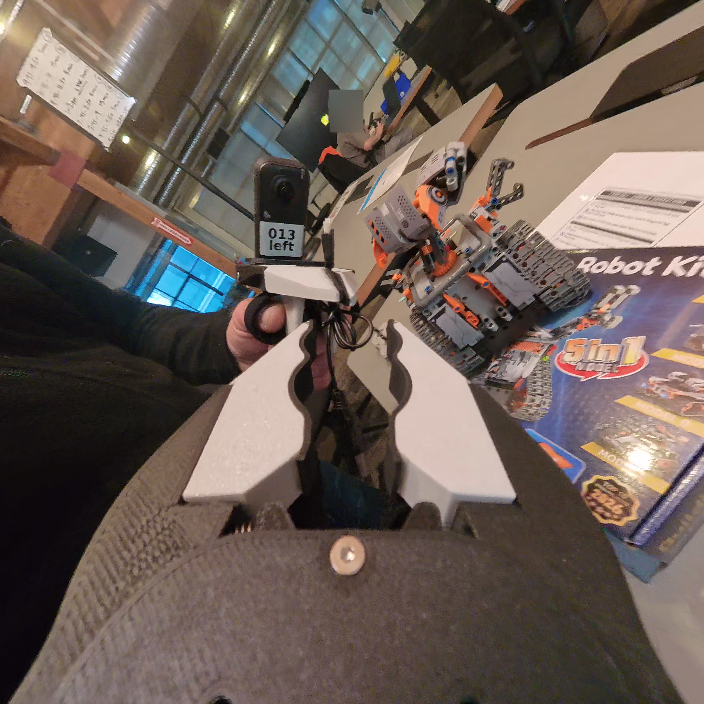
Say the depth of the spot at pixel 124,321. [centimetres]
Somewhere near 37.0 cm.

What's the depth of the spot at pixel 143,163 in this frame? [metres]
The camera is 4.468 m from the spot at pixel 143,163.

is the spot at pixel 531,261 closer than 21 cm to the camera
no

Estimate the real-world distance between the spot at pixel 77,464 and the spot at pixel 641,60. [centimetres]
They're about 86.6 cm apart.

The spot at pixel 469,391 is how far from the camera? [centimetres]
The camera is 9.0 cm from the spot at pixel 469,391.

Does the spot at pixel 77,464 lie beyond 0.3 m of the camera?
no

